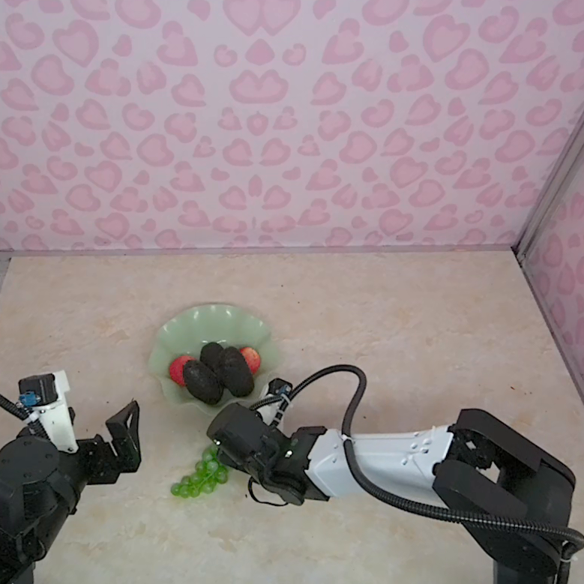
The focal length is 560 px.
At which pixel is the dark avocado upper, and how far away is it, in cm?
(202, 384), 94.2 cm
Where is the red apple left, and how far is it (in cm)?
(177, 366), 98.9 cm
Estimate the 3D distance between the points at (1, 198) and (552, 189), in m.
1.115
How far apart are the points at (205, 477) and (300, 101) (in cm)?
66.6
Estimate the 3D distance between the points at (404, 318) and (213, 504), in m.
0.525
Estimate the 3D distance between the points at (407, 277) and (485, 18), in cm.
50.2
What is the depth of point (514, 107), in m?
1.015
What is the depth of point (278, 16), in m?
0.896
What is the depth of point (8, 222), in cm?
121.1
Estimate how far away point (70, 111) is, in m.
1.012
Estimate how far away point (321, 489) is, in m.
0.649
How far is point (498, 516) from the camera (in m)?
0.472
